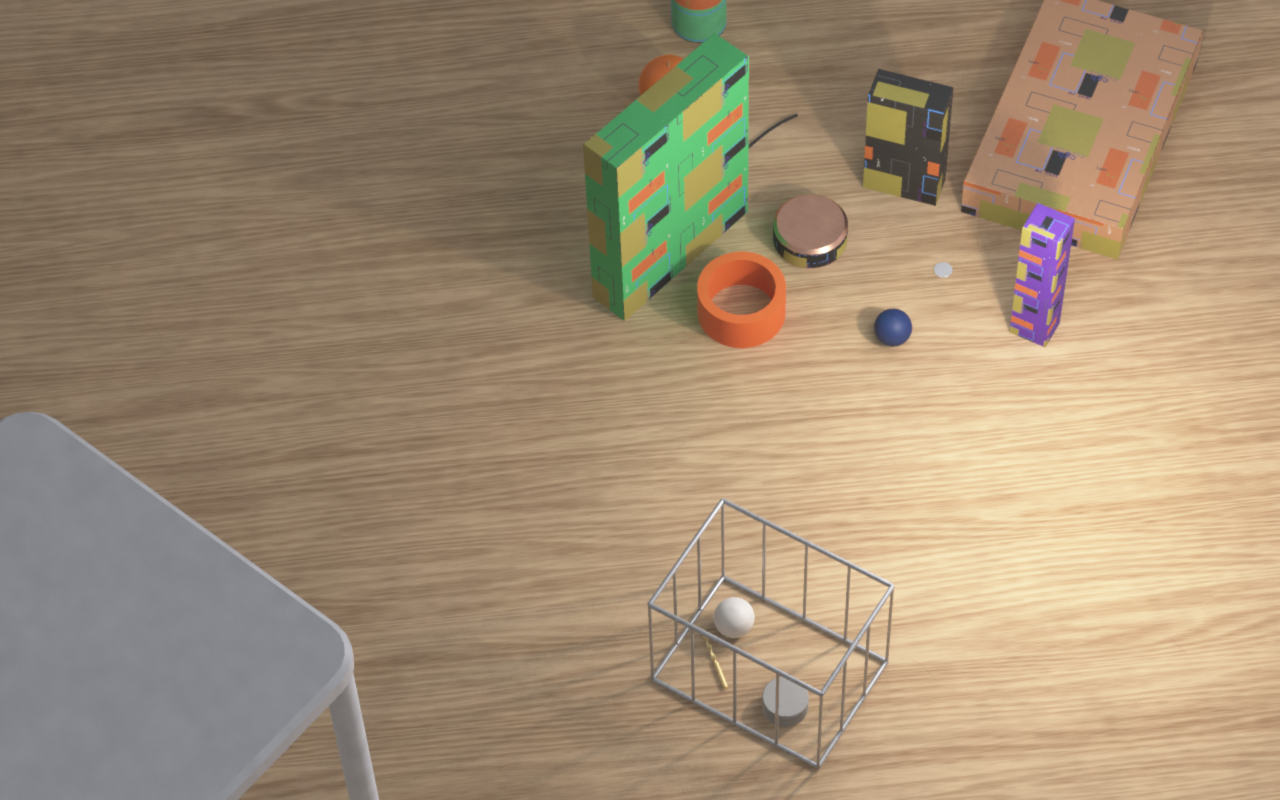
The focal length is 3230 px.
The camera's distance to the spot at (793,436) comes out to 354 cm.
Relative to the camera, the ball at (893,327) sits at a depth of 357 cm.
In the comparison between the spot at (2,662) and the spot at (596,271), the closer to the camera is the spot at (2,662).
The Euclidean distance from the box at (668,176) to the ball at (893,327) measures 31 cm.
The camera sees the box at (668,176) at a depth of 350 cm.
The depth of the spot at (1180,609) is 341 cm.
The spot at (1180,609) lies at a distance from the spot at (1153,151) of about 57 cm.
